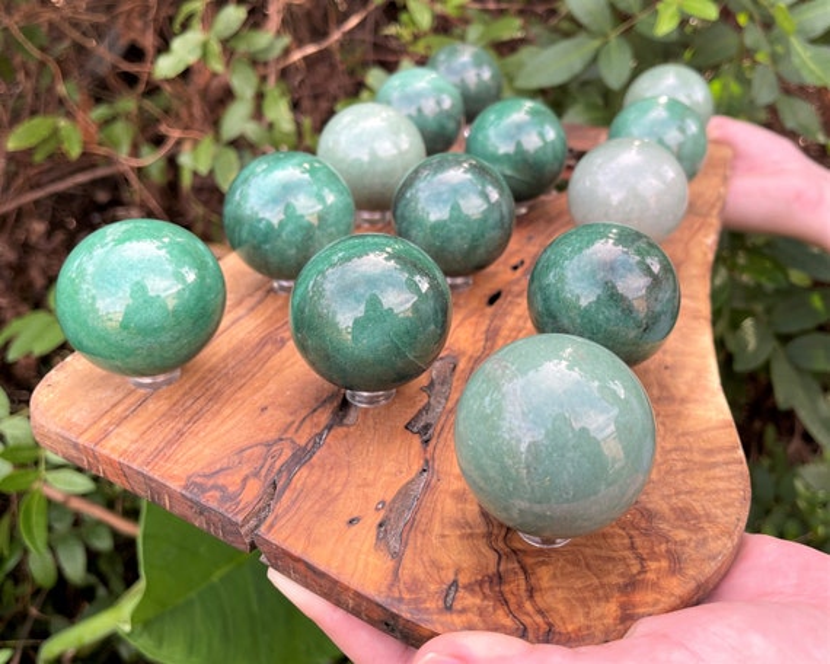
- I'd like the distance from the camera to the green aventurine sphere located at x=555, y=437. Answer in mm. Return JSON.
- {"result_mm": 316}
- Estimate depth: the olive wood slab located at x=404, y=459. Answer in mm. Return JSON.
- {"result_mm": 366}
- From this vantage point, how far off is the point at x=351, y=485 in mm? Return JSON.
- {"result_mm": 356}
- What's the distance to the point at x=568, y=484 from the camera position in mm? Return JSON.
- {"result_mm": 316}
